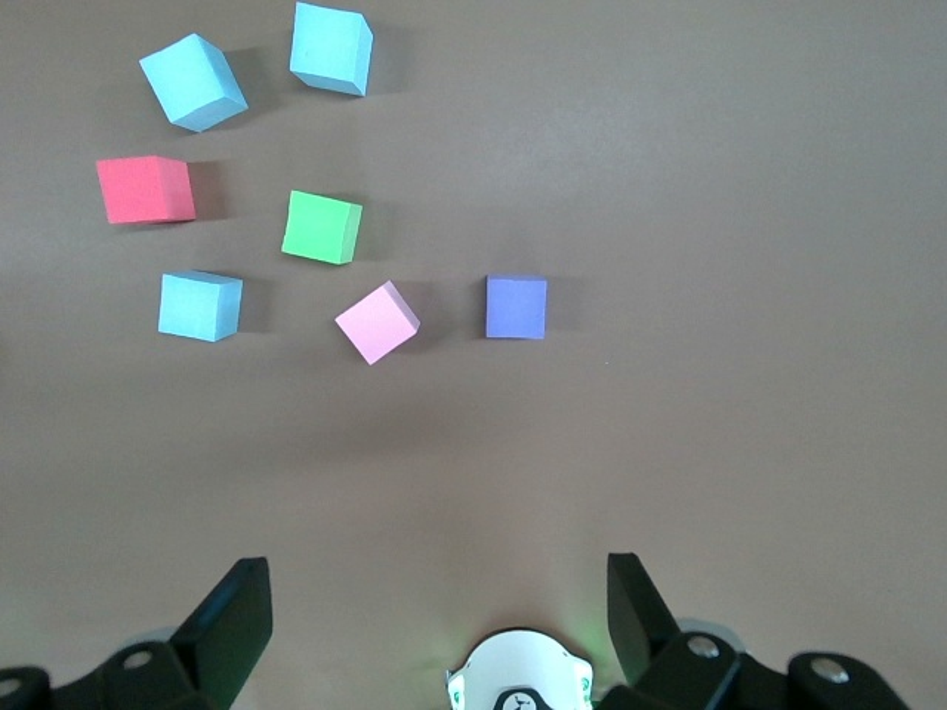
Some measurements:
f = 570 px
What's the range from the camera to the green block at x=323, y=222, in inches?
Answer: about 22.2 in
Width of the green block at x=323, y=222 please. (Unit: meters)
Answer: about 0.068 m
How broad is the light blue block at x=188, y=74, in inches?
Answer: about 2.9 in
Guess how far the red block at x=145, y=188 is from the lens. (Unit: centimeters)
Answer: about 55.2 cm
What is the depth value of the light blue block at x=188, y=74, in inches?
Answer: about 21.0 in
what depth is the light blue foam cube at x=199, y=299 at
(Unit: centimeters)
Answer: about 58.0 cm
